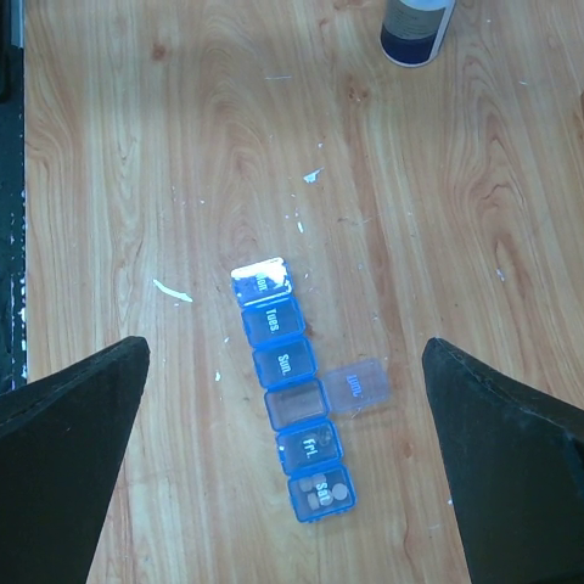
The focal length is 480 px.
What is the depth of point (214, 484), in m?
0.32
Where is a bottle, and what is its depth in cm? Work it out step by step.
Position in the image: (414, 27)
Edge pixels: (381, 33), (444, 33)
Size in pixels = 444 − 381 = 63 px
Physical size ≈ 4.8 cm
Depth = focal length × physical size / size in pixels = 480 × 4.8 / 63 = 36.6 cm
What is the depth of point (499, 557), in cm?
9.4
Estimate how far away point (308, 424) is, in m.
0.31
